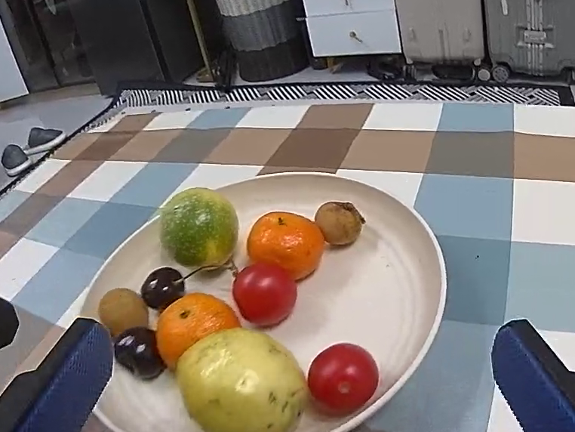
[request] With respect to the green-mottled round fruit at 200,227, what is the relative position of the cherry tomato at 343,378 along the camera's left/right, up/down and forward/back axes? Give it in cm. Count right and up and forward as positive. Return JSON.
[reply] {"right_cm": 7.5, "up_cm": -5.4, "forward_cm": -8.8}
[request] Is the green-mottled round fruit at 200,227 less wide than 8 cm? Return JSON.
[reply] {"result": true}
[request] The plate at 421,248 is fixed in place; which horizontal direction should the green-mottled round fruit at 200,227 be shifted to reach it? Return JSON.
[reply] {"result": "right"}
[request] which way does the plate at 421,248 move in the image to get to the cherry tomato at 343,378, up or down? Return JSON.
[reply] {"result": "down"}
